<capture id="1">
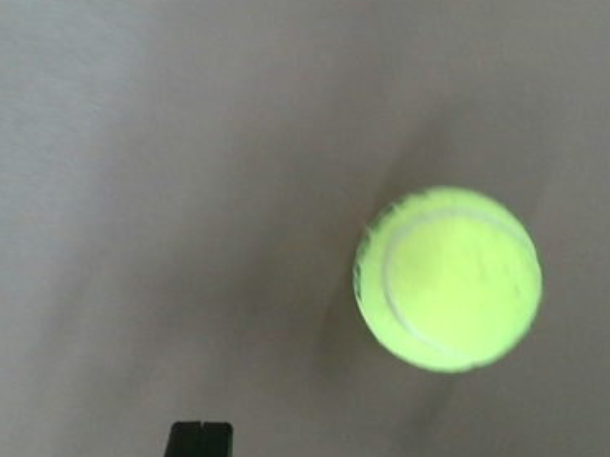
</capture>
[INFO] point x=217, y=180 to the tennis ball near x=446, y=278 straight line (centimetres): 8.9
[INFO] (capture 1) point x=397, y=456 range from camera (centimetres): 27.3
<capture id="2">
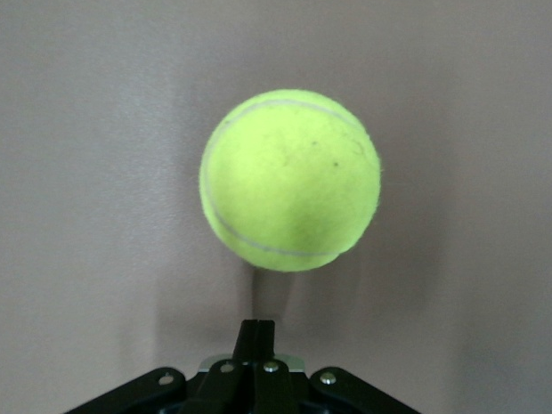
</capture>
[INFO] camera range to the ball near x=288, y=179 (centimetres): 10.3
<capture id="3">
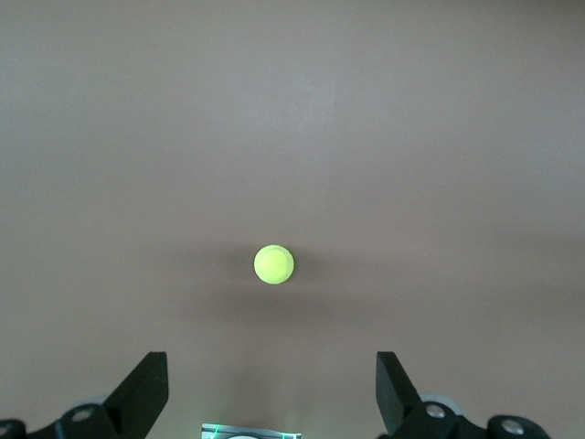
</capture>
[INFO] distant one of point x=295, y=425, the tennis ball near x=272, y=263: point x=295, y=425
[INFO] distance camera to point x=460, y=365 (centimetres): 65.8
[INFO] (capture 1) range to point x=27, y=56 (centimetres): 21.3
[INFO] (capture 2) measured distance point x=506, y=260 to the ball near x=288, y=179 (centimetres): 13.4
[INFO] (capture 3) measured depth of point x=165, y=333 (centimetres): 65.2
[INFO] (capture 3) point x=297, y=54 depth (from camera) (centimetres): 56.3
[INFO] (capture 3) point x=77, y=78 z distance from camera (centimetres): 57.3
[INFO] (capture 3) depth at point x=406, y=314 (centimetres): 64.1
